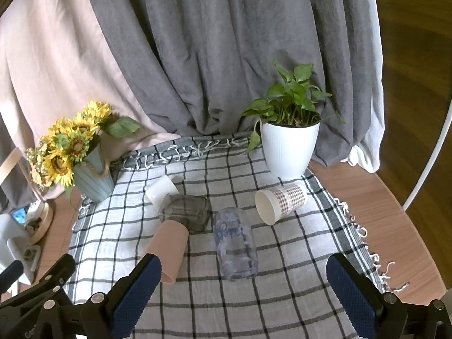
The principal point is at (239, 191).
Could you estimate the x, y, z coordinates of the white potted plant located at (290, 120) relative to the camera? I'd like them in cm, and the axes are x right, y down, z forward.
Answer:
(10.3, -16.6, 40.9)
